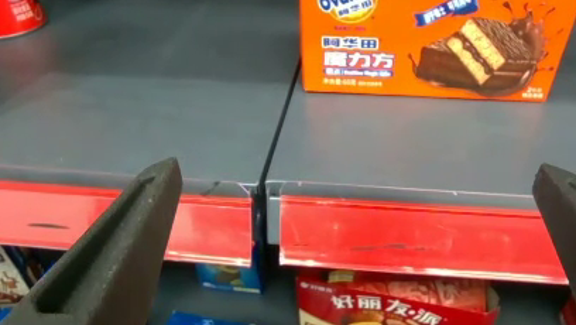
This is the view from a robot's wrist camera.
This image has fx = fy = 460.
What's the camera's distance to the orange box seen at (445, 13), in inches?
11.0 inches.

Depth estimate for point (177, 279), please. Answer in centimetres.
68.2 centimetres.

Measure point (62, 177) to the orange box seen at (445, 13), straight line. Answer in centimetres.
24.5 centimetres.

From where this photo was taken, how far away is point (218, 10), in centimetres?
46.4 centimetres.

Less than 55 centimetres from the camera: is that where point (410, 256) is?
Yes.

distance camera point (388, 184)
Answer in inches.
9.8 inches.

